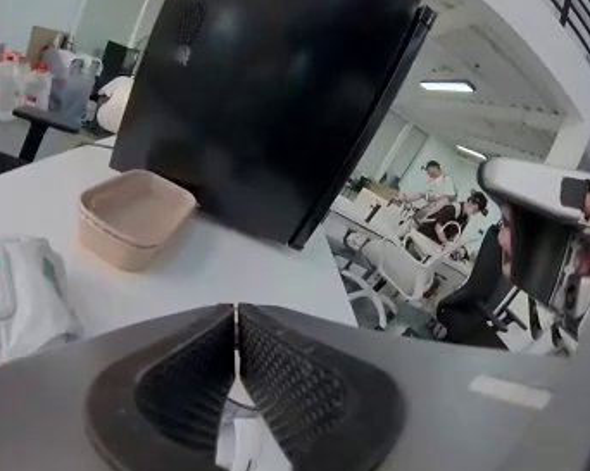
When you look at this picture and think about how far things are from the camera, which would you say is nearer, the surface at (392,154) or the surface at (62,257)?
It's the surface at (62,257).
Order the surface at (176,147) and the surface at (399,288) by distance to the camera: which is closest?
The surface at (176,147) sits closer.
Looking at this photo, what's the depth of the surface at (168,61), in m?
Maybe 0.283 m.
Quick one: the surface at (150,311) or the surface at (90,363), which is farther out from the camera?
It's the surface at (150,311).
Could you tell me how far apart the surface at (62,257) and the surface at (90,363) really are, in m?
Somewhere around 0.246 m.
